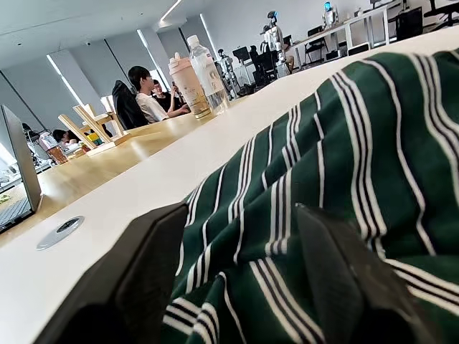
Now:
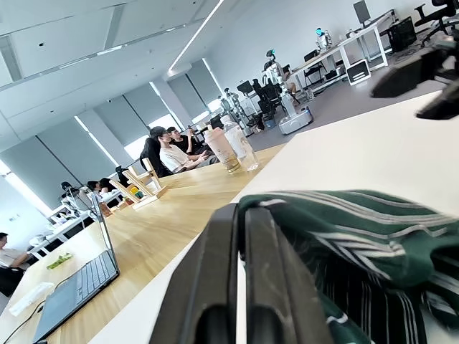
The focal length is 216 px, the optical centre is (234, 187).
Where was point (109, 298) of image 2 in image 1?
[11, 233]
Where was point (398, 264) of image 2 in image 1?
moved
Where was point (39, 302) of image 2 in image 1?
out of view
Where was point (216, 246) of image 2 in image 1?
on the gripper
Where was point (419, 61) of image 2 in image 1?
moved
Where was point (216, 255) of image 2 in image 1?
on the gripper
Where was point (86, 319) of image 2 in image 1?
out of view
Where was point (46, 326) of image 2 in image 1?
out of view
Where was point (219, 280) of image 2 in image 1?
on the gripper
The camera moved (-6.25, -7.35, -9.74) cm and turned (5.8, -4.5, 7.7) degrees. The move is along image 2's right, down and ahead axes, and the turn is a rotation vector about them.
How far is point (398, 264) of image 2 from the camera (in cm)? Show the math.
Match in image 1: it moved, so can't triangulate
Depth by eye ≈ 12.2 cm
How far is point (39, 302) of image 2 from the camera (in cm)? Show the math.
Match in image 1: out of view, so can't triangulate
Depth by eye ≈ 67.2 cm
